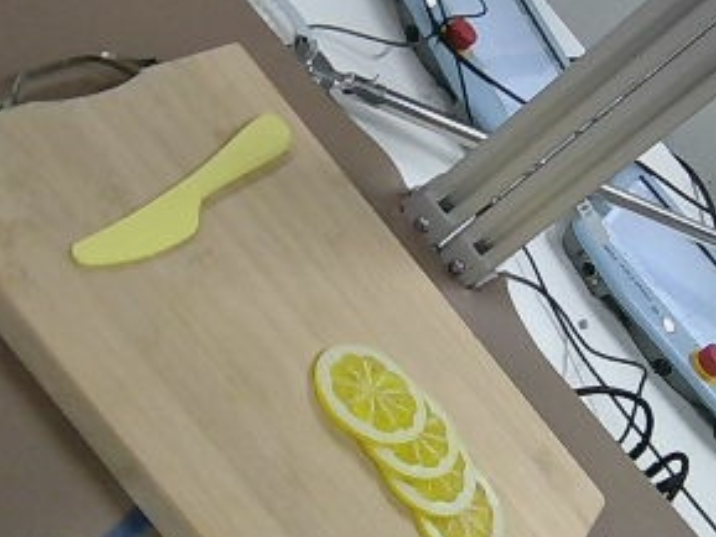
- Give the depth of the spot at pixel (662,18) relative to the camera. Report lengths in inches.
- 22.3 inches
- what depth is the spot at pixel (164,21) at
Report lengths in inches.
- 25.3 inches
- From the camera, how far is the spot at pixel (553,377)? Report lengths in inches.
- 27.1 inches
